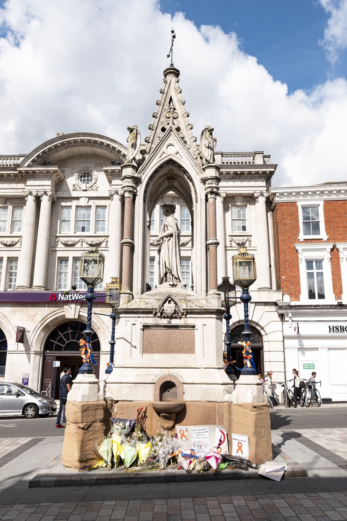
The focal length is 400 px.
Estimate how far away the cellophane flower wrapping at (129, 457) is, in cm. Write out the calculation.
Opposite edges: (127, 444), (127, 467)
Real size: about 37.6 cm
Size in the image = 467 - 444 = 23 px
Distance from the camera = focal length * real size / size in the image = 400 * 37.6 / 23 = 653.9 cm
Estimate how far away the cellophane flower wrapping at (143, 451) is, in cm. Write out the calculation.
Opposite edges: (142, 443), (142, 463)
Real size: about 32.6 cm
Size in the image = 463 - 443 = 20 px
Distance from the camera = focal length * real size / size in the image = 400 * 32.6 / 20 = 652.0 cm
